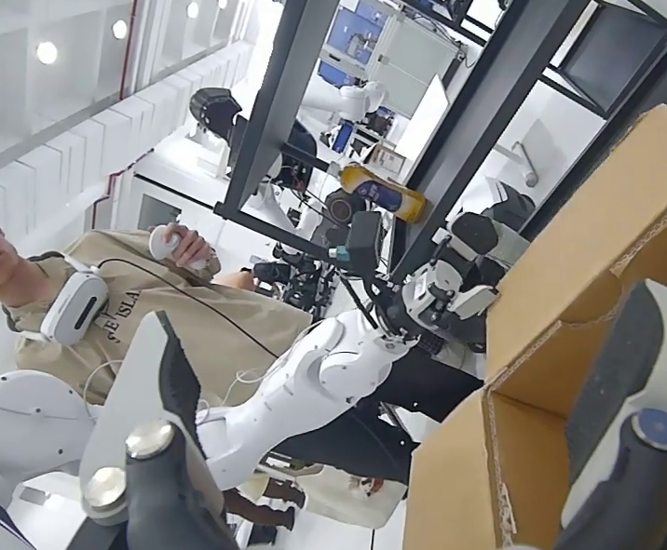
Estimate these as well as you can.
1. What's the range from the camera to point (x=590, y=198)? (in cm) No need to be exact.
In this image, the depth of point (x=590, y=198) is roughly 32 centimetres.
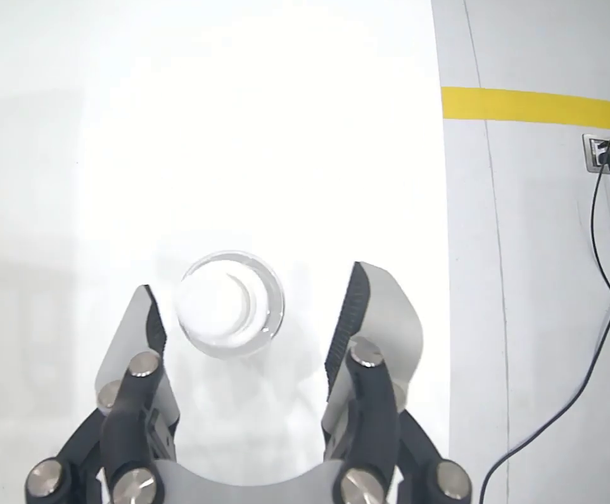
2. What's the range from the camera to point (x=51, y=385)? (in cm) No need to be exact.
In this image, the depth of point (x=51, y=385) is roughly 18 centimetres.
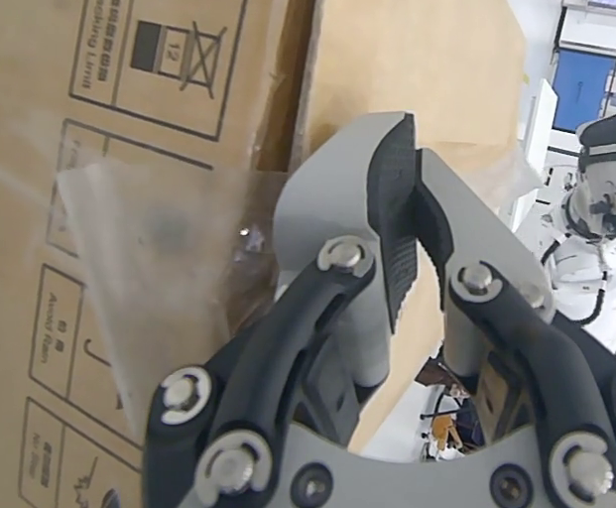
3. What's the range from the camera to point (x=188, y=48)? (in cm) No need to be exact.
In this image, the depth of point (x=188, y=48) is roughly 10 centimetres.
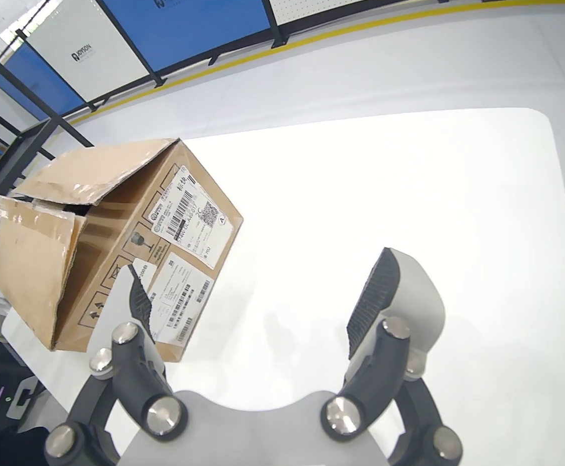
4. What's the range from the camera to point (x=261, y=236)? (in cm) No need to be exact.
In this image, the depth of point (x=261, y=236) is roughly 36 centimetres.
